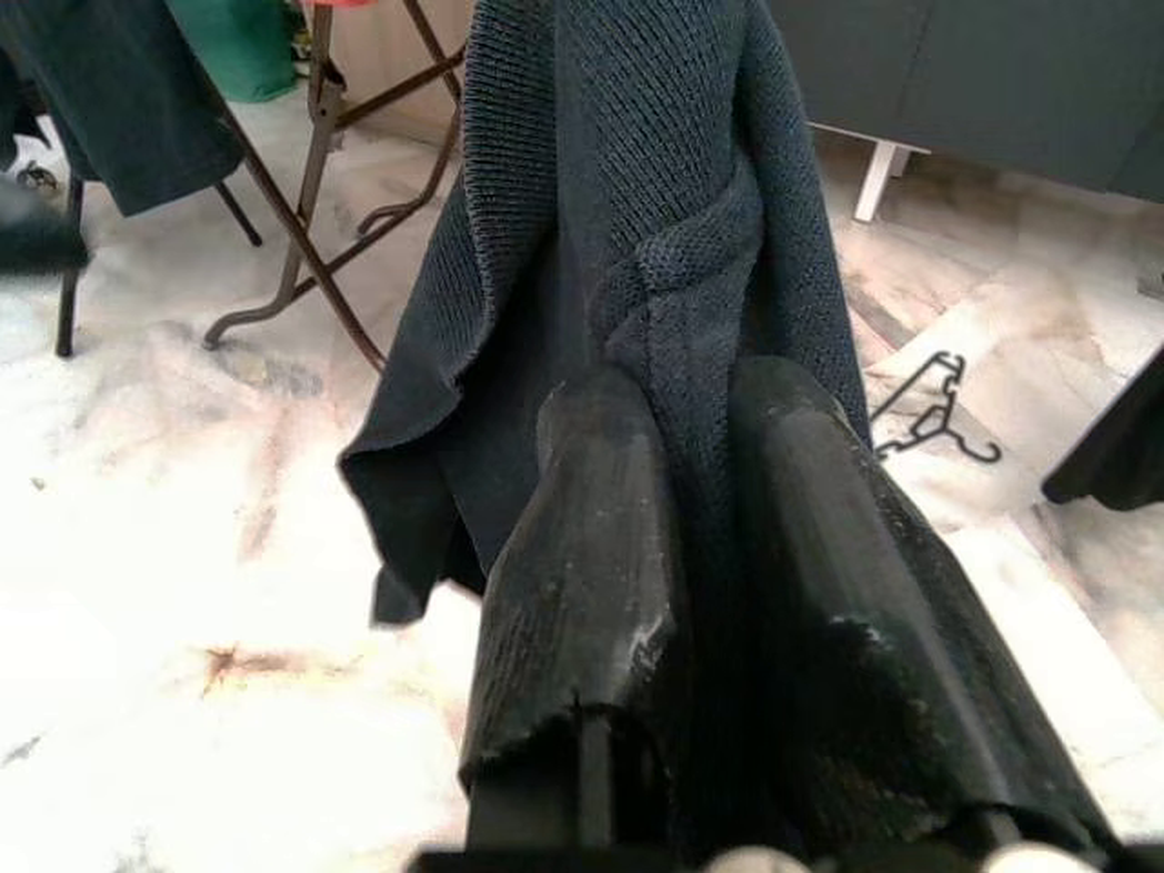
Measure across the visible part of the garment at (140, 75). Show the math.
Real size ≈ 11.7 cm
Endpoints: (55, 121), (187, 51)
Size in the image = √((187 − 55)² + (121 − 51)²) = 149 px
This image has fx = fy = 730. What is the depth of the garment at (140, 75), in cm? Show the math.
Depth = focal length × real size / size in the image = 730 × 11.7 / 149 = 57.3 cm
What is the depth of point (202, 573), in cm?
95.5
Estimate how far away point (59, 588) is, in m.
0.94
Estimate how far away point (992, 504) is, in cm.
102.5
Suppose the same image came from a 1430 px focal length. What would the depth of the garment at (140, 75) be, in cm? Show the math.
Depth = focal length × real size / size in the image = 1430 × 11.7 / 149 = 112.3 cm
